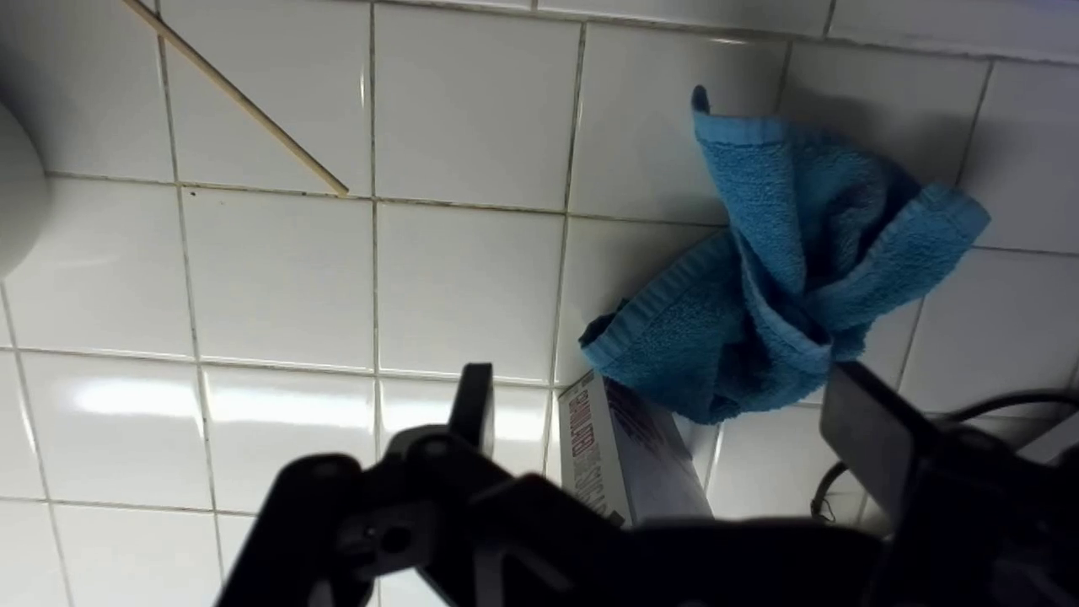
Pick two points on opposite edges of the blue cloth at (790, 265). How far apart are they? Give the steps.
Physical size ≈ 16.4 cm
Edge pixels: (719, 421), (847, 143)
Size in the image = √((847 - 719)² + (421 - 143)²) = 306 px
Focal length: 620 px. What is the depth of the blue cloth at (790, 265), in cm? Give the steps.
Distance = focal length · physical size / size in the image = 620 · 16.4 / 306 = 33.2 cm
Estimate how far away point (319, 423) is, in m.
0.405
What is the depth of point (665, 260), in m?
0.368
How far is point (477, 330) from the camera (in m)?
0.383
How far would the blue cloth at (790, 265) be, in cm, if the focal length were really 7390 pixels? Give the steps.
Distance = focal length · physical size / size in the image = 7390 · 16.4 / 306 = 396.1 cm
